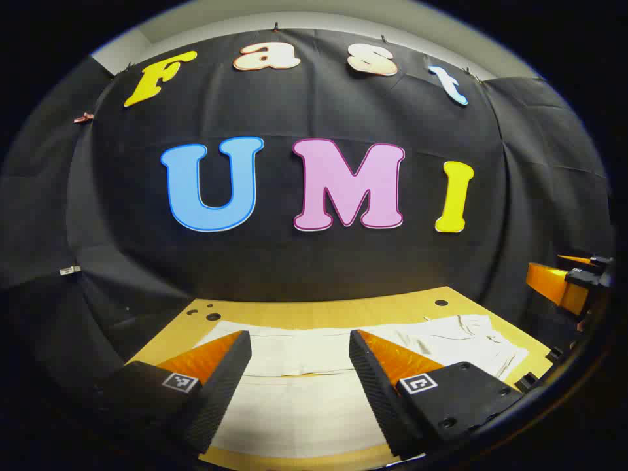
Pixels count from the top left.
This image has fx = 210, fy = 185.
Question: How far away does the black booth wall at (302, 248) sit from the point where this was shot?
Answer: ~66.7 cm

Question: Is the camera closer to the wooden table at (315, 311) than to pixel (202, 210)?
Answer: No

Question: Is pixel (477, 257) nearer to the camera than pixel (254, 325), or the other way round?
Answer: Pixel (254, 325)

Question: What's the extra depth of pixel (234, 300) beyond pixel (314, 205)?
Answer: ~14.1 cm

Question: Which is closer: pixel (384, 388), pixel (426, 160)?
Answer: Pixel (384, 388)

